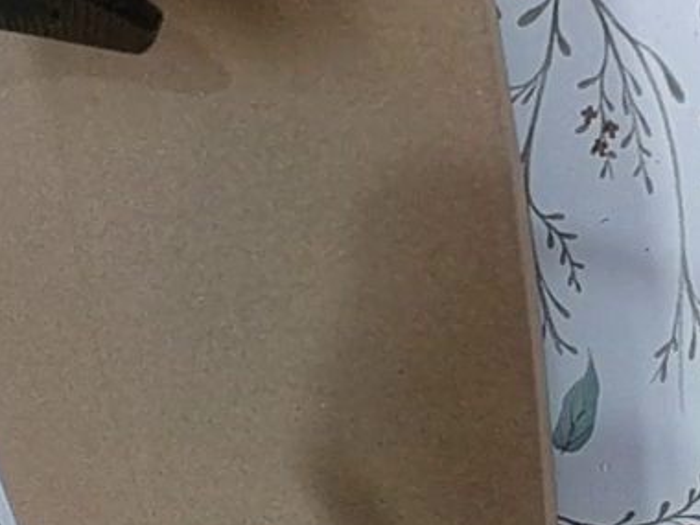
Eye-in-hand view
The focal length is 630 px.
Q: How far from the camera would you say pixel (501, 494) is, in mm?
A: ~108mm
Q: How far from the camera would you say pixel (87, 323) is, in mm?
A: ~129mm
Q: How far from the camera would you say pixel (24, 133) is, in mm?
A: ~127mm
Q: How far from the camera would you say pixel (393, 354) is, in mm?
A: ~111mm
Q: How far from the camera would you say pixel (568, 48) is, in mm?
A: ~143mm
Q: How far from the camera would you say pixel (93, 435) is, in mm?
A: ~133mm
